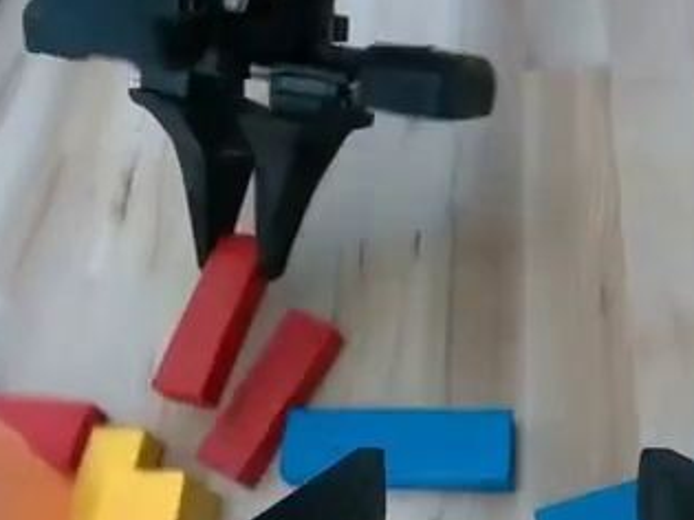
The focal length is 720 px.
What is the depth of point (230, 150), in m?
0.29
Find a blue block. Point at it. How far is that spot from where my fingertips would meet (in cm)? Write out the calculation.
Where the fingertips would meet: pixel (517, 484), depth ≈ 11.0 cm
Blue block: pixel (448, 448), depth ≈ 27.1 cm
Forward = object depth - fingertip depth = 27.1 - 11.0 = 16.1 cm
Right of the fingertips ≈ -1.1 cm
Down from the fingertips ≈ 1.5 cm
Distance = √(forward² + right² + down²) = √(16.1² + (-1.1)² + 1.5²) = 16.2 cm
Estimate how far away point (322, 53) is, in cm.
25.7
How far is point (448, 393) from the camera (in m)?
0.30
